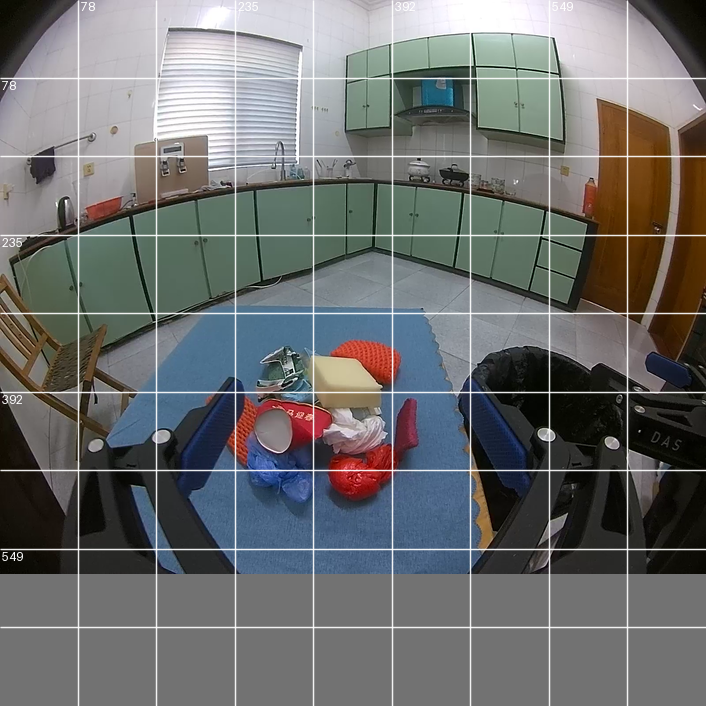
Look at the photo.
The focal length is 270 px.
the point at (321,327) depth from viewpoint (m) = 0.6
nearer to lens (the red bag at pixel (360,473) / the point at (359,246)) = red bag at pixel (360,473)
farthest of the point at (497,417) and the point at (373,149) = point at (373,149)
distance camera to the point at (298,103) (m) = 2.1
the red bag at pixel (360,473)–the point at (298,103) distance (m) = 2.9
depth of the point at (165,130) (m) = 1.4
